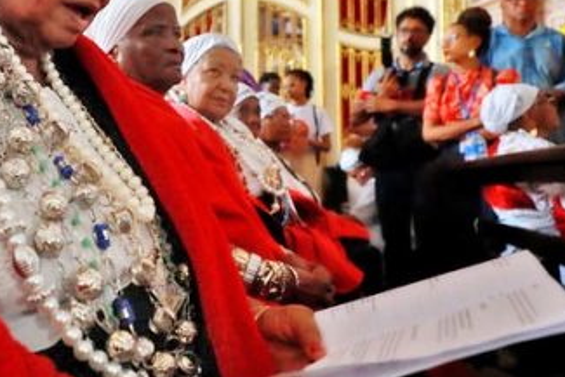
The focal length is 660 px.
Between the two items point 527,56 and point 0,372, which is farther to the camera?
point 527,56

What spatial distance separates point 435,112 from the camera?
10.2 ft

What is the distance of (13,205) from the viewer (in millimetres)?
626

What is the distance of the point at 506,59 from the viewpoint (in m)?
3.46

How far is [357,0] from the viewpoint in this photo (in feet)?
19.3

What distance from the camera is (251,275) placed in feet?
4.19

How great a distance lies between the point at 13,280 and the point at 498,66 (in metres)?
3.24

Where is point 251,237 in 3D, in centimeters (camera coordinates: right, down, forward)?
(-7, 10, 136)

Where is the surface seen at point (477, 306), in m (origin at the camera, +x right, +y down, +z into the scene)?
(0.18, 0.11, 0.67)

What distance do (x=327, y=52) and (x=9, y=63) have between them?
523cm

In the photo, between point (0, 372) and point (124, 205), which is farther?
point (124, 205)

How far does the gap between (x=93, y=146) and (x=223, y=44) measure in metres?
1.41

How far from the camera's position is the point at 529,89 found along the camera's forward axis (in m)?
2.79

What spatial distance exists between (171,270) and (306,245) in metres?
1.02

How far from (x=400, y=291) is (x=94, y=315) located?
0.37 m

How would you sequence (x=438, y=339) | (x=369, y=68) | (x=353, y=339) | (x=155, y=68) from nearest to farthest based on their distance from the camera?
(x=438, y=339)
(x=353, y=339)
(x=155, y=68)
(x=369, y=68)

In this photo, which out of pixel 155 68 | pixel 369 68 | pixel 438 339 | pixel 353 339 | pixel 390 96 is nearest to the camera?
pixel 438 339

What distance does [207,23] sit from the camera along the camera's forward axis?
233 inches

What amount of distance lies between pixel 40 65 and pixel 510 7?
309cm

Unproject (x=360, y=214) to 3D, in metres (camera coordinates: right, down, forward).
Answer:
(0.45, 0.15, 4.20)

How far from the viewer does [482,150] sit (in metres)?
2.82

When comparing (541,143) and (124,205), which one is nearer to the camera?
(124,205)

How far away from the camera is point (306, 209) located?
204 centimetres
